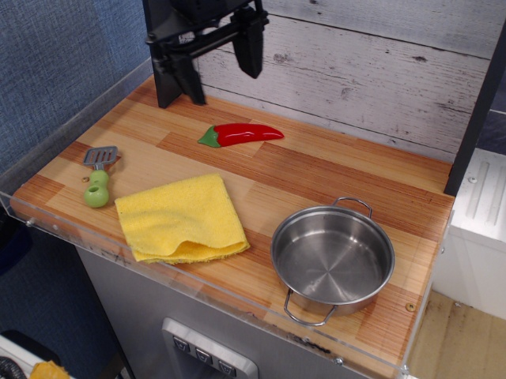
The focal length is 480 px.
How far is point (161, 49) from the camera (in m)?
0.372
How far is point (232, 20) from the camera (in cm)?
39.4
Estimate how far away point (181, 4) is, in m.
0.358
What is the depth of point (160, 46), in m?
0.358
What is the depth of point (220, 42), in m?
0.381
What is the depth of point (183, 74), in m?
0.367
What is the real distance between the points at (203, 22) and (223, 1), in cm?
2.2
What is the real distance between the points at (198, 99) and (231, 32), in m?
0.059
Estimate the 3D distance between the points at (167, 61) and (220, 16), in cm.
5.2
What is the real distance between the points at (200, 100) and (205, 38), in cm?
4.9
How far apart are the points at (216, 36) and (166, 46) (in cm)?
4.1
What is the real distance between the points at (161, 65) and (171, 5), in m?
0.054
